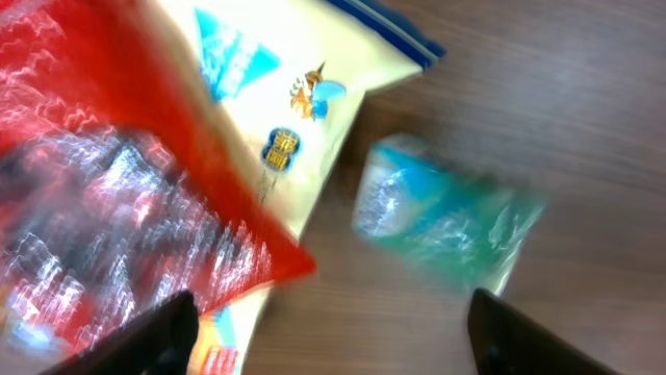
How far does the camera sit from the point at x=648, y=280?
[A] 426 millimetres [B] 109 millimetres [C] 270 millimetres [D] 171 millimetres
C
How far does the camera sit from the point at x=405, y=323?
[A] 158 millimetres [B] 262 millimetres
B
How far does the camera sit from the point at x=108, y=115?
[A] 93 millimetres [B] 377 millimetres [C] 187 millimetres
A
